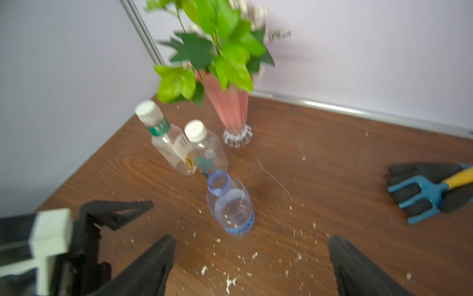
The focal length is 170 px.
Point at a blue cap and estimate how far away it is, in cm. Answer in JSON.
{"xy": [219, 191], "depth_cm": 23.0}
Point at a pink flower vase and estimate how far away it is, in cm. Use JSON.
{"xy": [229, 101], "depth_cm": 36.2}
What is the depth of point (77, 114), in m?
0.535
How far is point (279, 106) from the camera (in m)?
0.609
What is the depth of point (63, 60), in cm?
48.4
